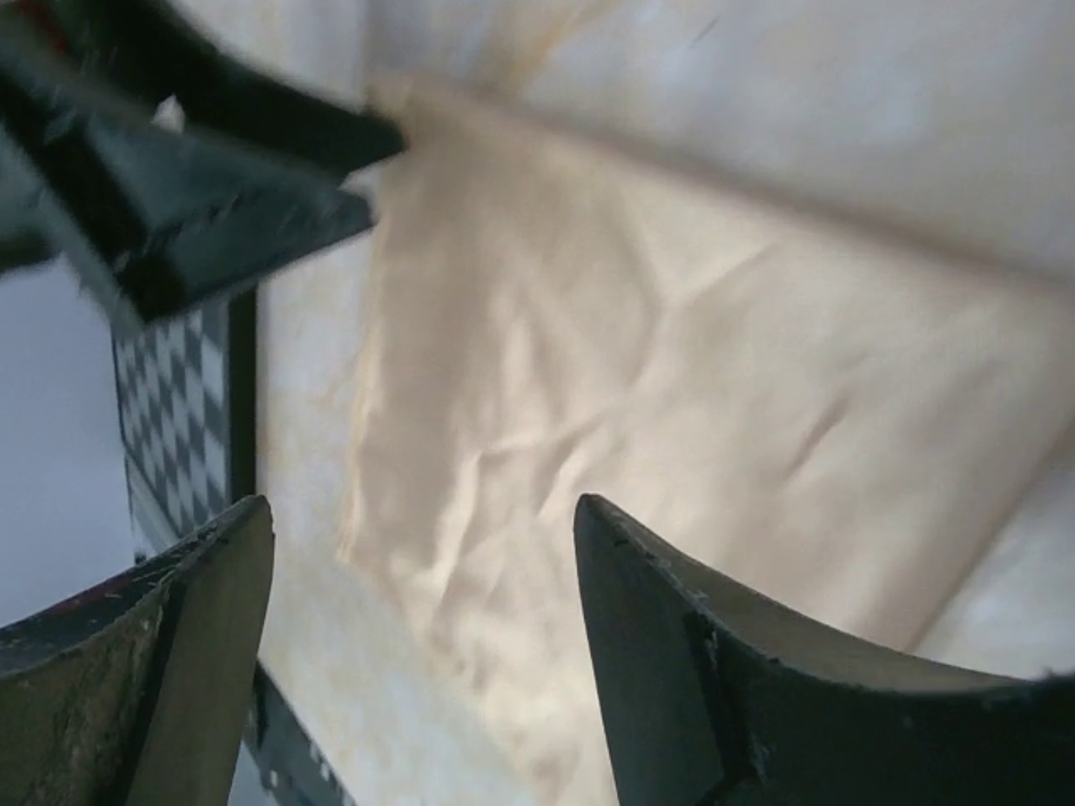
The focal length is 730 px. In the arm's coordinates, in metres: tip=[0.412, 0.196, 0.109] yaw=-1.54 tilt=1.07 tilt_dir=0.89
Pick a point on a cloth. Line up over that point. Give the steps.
Cloth: at (653, 344)
Spot straight below the gripper: (704, 432)
Error right in the picture: about -0.019 m
Error up in the picture: about 0.022 m
Picture right, in the arm's axes = (cos(yaw), sin(yaw)) = (cos(-1.54), sin(-1.54)) = (0.031, -1.000)
Picture up, in the arm's axes = (-sin(yaw), cos(yaw)) = (1.000, 0.031)
Move = error right * picture right + error up * picture up = -0.019 * (0.031, -1.000) + 0.022 * (1.000, 0.031) = (0.021, 0.020) m
Target = tip + move = (0.412, 0.196) + (0.021, 0.020) = (0.433, 0.216) m
Length of the move = sqrt(0.021^2 + 0.020^2) = 0.029 m
Lined up before the move (within 0.02 m)? 0.029 >= 0.02, so no
